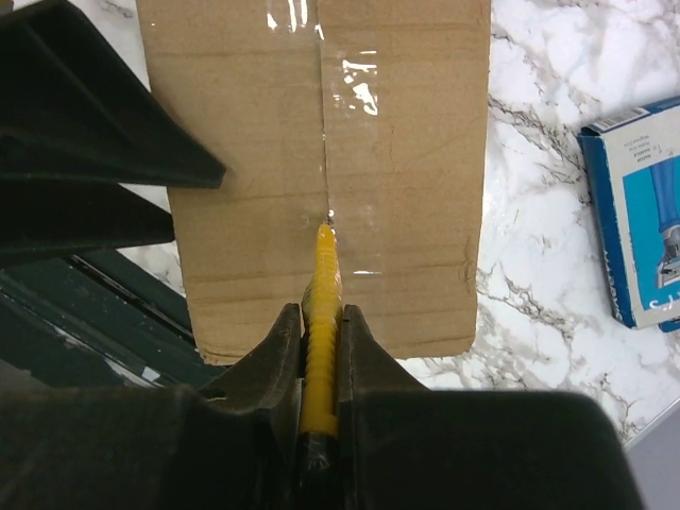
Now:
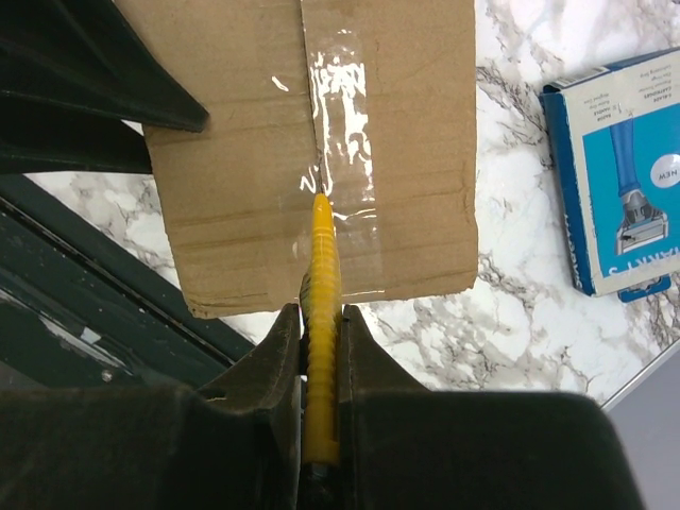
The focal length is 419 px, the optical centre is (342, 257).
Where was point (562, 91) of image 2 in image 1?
[601, 136]
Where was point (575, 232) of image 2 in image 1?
[615, 267]
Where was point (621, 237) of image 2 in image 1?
[661, 271]
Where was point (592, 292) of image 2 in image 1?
[632, 325]
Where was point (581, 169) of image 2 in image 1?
[621, 208]
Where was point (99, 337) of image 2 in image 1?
[158, 375]
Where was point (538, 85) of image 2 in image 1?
[576, 126]
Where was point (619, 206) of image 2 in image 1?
[660, 242]
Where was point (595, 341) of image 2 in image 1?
[635, 368]
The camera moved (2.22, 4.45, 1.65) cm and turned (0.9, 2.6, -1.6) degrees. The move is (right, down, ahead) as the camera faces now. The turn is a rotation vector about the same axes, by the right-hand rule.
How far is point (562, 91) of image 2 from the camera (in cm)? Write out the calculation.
Same point in image 1: (601, 136)
Lens distortion: small
Without the rotation = (601, 136) rotated by (-0.9, -2.6, 1.6) degrees = (577, 153)
Shift in y = 153 − 91 = 62 px
Pixels from centre = 153 − 257 = -104 px
Depth = (focal length × move down − pixels from centre × move ahead) ÷ shift = (419 × 4.45 − (-104) × 1.65) ÷ 62 = (1864.55 − (-171.6)) ÷ 62 = 2036.15 ÷ 62 = 32.8 cm
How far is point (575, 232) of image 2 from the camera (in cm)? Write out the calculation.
Same point in image 1: (615, 267)
Lens distortion: small
Without the rotation = (615, 267) rotated by (-0.9, -2.6, 1.6) degrees = (588, 280)
Shift in y = 280 − 232 = 48 px
Pixels from centre = 280 − 257 = 23 px
Depth = (focal length × move down − pixels from centre × move ahead) ÷ shift = (419 × 4.45 − 23 × 1.65) ÷ 48 = (1864.55 − 37.95) ÷ 48 = 1826.6 ÷ 48 = 38.1 cm
